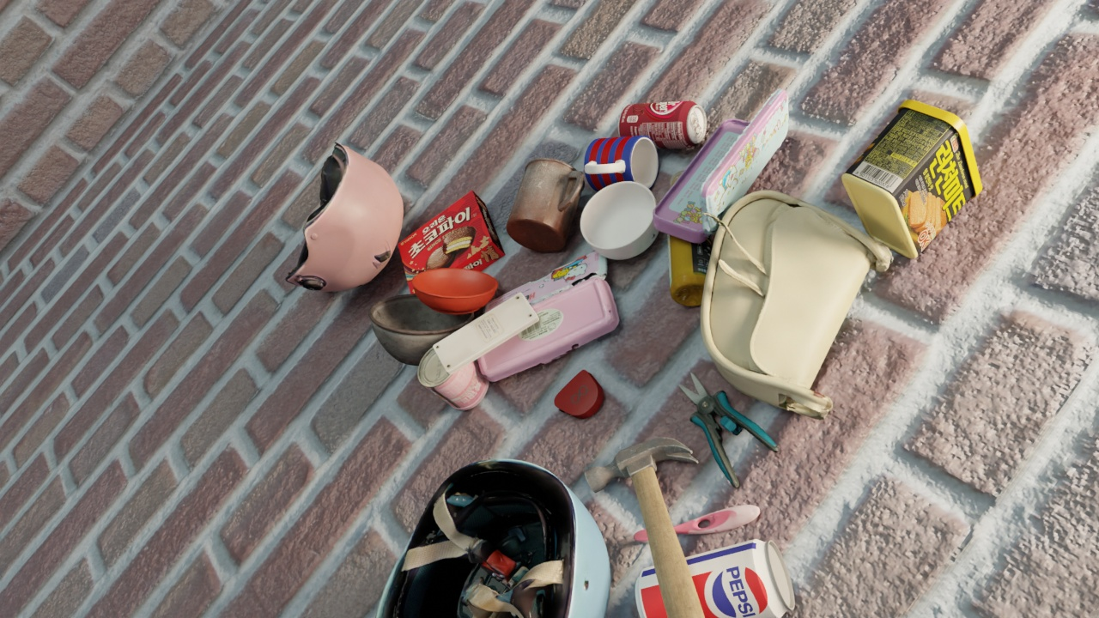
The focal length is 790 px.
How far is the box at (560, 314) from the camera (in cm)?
104.5
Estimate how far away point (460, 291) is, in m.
1.101
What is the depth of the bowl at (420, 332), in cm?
111.0
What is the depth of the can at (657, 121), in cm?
109.8
